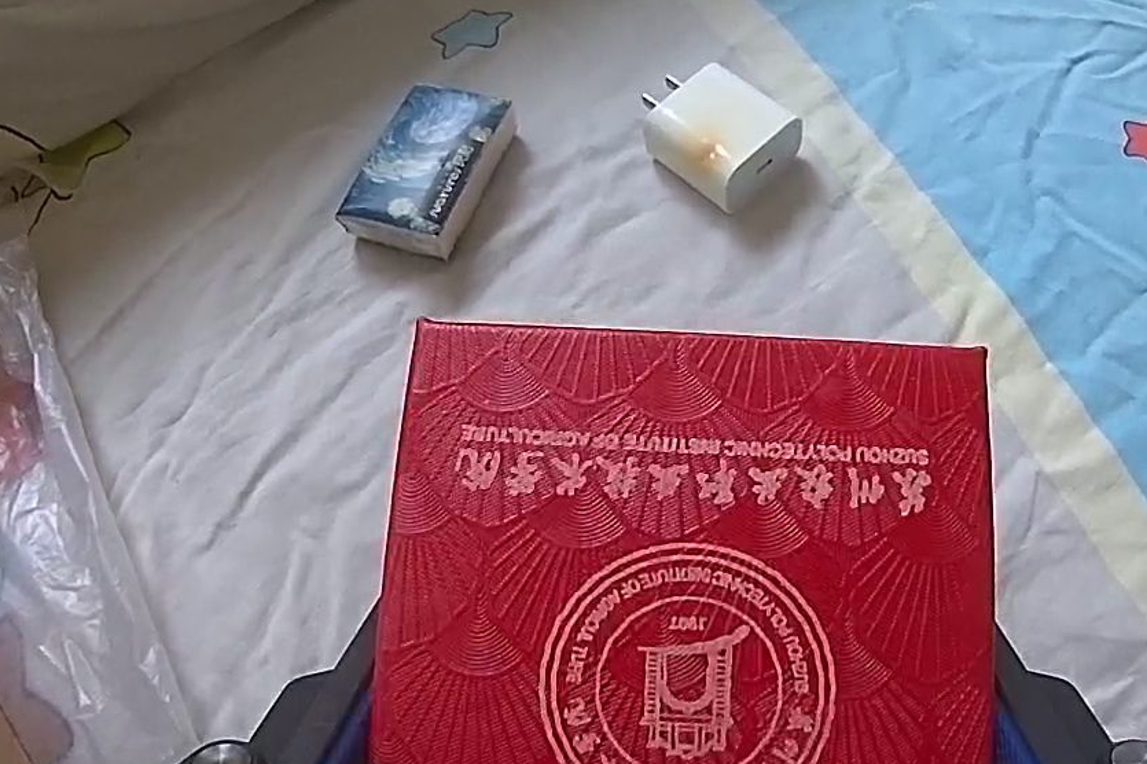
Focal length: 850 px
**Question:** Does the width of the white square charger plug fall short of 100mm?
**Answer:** yep

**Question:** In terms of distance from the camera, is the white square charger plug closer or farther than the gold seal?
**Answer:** farther

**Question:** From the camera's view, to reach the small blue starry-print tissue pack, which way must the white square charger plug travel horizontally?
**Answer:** left

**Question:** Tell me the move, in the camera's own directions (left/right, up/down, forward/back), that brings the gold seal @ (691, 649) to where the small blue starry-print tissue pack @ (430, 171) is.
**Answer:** 89mm to the left, then 102mm up, then 201mm forward

